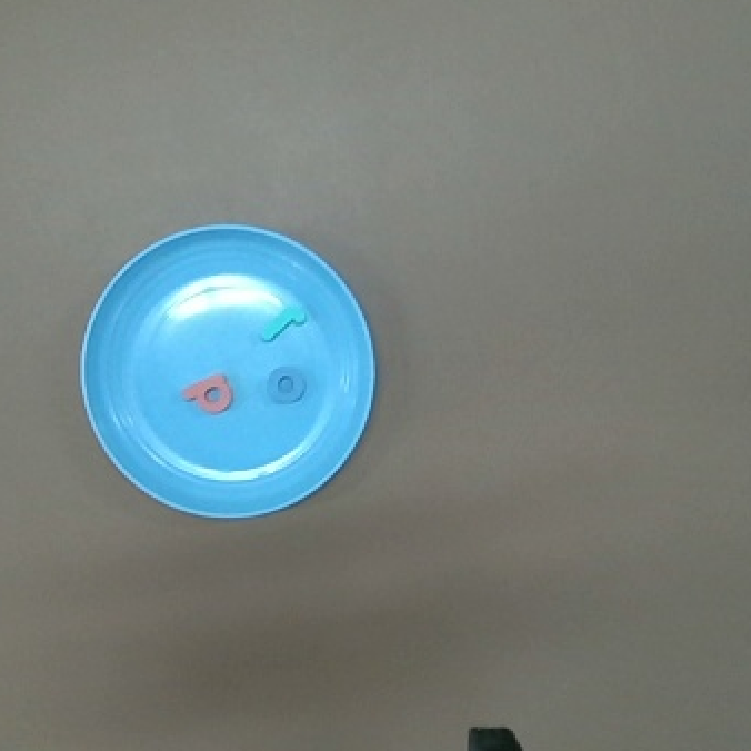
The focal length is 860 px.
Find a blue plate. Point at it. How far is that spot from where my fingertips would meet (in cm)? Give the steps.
Where the fingertips would meet: at (217, 746), depth ≈ 16.4 cm
Blue plate: at (227, 349), depth ≈ 59.2 cm
Forward = object depth − fingertip depth = 59.2 − 16.4 = 42.8 cm
Right of the fingertips ≈ -2.0 cm
Down from the fingertips ≈ -11.1 cm
Total distance = √(forward² + right² + down²) = √(42.8² + (-2.0)² + (-11.1)²) = 44.3 cm
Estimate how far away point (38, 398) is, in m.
0.605
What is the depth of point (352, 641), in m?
0.620
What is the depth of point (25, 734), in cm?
63.3
